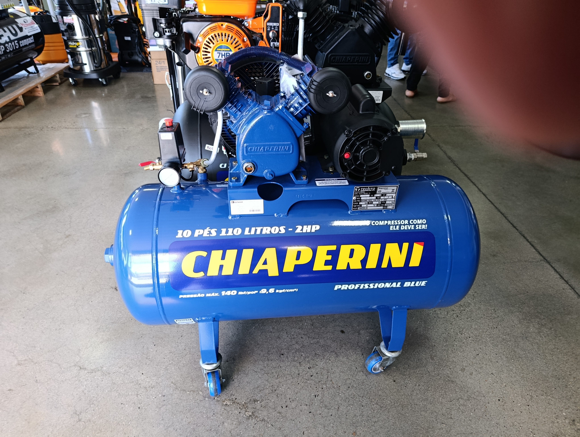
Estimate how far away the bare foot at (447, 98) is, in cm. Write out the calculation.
Endpoints: (436, 100), (455, 96)
Real size ≈ 20.6 cm
Apparent size = √((455 - 436)² + (100 - 96)²) = 19 px
Focal length ≈ 390 px
Depth = focal length × real size / apparent size = 390 × 20.6 / 19 = 422.8 cm
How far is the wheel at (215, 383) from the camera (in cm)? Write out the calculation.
Endpoints: (212, 371), (215, 396)
Real size ≈ 7.3 cm
Apparent size = √((215 - 212)² + (396 - 371)²) = 25 px
Depth = focal length × real size / apparent size = 390 × 7.3 / 25 = 113.9 cm
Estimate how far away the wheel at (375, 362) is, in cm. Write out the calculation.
Endpoints: (374, 347), (374, 373)
Real size ≈ 8.0 cm
Apparent size = 373 - 347 = 26 px
Depth = focal length × real size / apparent size = 390 × 8.0 / 26 = 120.0 cm
